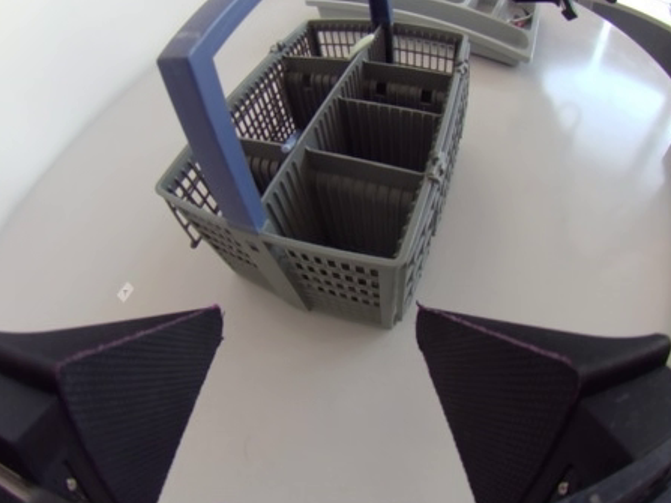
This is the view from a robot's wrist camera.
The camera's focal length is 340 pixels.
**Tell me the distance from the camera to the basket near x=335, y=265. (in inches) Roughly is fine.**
6 inches

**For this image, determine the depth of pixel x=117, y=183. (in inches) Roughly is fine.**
14 inches

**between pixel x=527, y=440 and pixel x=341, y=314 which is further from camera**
pixel x=341, y=314

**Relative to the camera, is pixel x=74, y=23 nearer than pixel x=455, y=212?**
no

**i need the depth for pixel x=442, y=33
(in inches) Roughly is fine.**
9 inches

